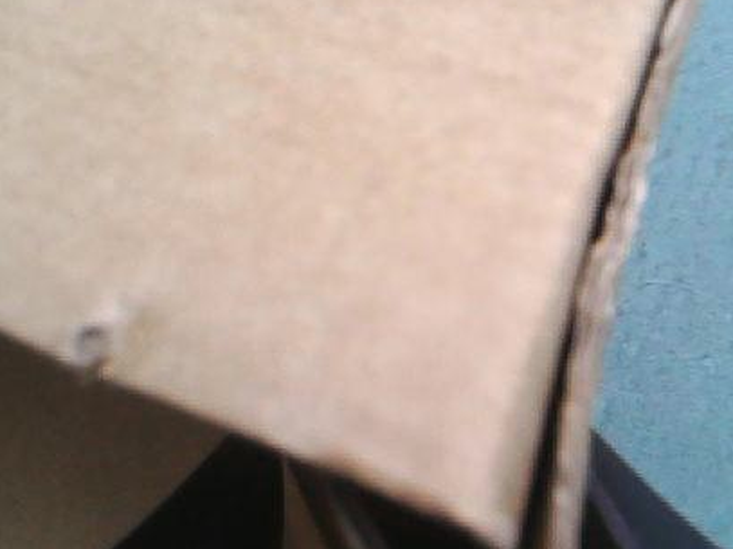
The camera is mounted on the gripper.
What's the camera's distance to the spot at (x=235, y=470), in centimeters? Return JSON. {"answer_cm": 10.5}
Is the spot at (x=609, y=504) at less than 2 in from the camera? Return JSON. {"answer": false}
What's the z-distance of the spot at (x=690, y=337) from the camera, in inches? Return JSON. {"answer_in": 10.3}
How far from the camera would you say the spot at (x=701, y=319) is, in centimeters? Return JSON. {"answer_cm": 26.4}
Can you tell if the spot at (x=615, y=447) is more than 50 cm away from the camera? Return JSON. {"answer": false}
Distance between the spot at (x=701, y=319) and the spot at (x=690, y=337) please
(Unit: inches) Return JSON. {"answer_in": 0.3}
